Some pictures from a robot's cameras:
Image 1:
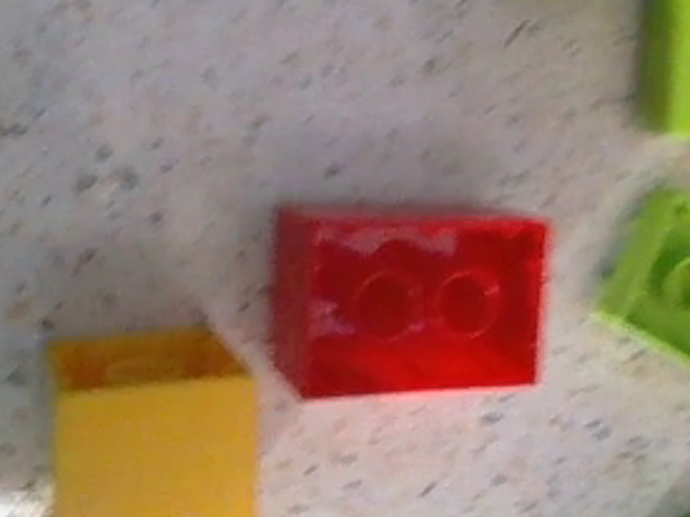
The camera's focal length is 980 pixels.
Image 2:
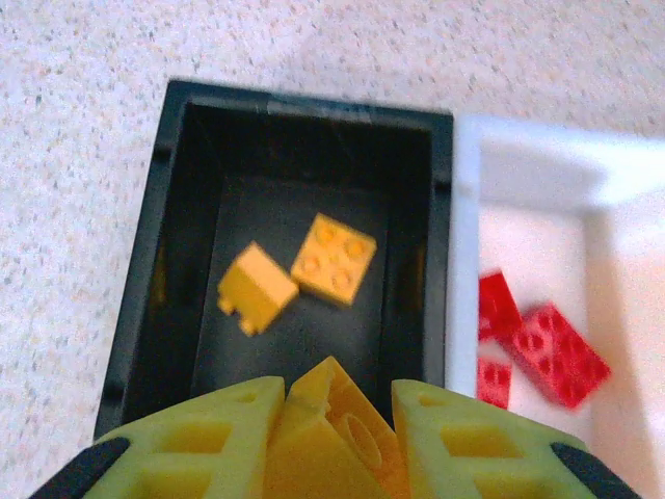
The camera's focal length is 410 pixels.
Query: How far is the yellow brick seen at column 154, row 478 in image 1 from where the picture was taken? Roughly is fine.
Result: Around 16 cm.
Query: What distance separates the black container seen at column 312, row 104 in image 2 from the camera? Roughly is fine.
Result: Around 17 cm.
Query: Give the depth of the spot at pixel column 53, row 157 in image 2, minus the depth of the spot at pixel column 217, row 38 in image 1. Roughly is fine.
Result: 6 cm.
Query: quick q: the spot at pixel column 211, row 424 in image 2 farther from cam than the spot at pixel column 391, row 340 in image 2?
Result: No.
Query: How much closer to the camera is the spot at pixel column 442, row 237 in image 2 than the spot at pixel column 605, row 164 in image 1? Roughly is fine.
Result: 6 cm.
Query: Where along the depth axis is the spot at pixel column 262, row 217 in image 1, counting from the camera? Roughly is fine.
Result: Around 19 cm.
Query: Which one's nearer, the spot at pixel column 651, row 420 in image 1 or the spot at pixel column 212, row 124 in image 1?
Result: The spot at pixel column 212, row 124 in image 1.
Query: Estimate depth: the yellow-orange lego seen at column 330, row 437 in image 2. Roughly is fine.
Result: Around 7 cm.
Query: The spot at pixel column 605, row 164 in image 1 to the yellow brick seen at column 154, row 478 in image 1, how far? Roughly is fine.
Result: Around 12 cm.
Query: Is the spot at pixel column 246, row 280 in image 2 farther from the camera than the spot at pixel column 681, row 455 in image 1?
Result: No.
